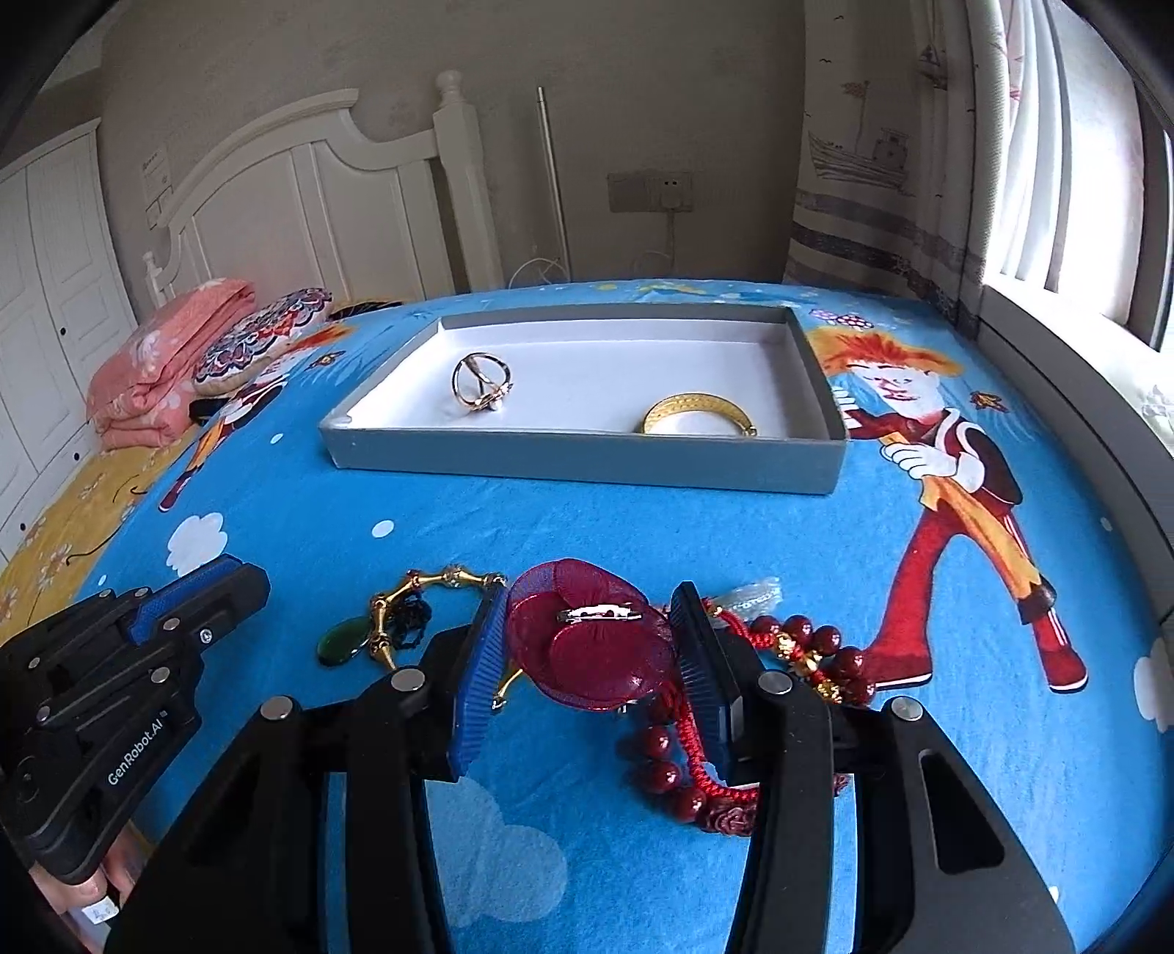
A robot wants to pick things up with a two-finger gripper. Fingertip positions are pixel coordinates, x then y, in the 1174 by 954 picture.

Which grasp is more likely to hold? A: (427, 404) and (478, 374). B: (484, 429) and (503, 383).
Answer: B

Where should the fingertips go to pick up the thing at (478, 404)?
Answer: [[434, 392], [523, 404]]

